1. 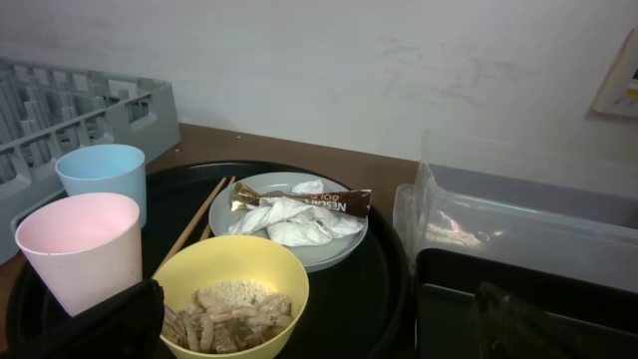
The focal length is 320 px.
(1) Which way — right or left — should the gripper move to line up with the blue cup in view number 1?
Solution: Left.
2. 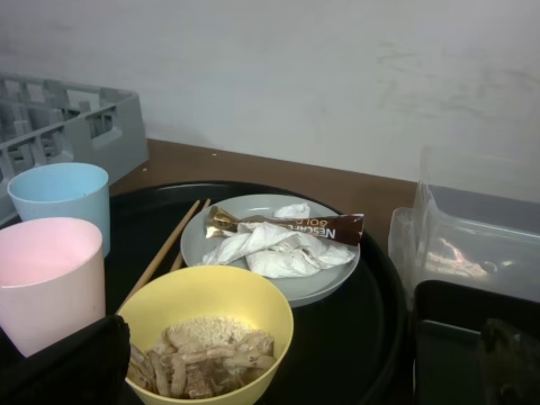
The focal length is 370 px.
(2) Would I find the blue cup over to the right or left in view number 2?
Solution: Left.
